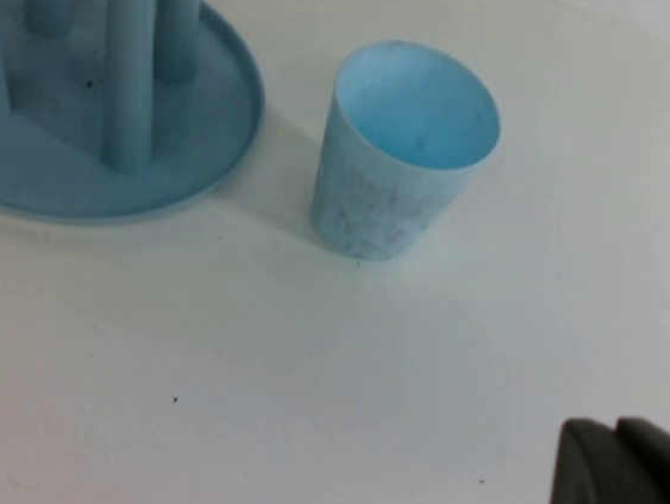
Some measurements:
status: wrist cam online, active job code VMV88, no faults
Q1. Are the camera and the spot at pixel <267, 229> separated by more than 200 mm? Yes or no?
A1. yes

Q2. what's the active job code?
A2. The active job code is VMV88.

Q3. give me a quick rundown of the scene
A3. A light blue cup stands upright on a pale, mostly bare surface with a few dark specks. To its left is part of a blue round base with upright posts, cut off by the frame. Something dark, possibly part of the gripper, pokes in at the bottom right corner.

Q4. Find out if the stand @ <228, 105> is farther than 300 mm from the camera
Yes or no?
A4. yes

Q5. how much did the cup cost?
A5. Can't tell from a photo.

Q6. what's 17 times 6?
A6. 17 times 6 is 102.

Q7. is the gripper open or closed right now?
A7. I can't tell for sure, since only a dark part of what may be the gripper shows at the bottom right corner.

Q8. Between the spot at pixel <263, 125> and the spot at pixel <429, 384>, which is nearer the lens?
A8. the spot at pixel <429, 384>

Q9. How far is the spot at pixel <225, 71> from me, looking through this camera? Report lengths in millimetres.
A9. 428 mm

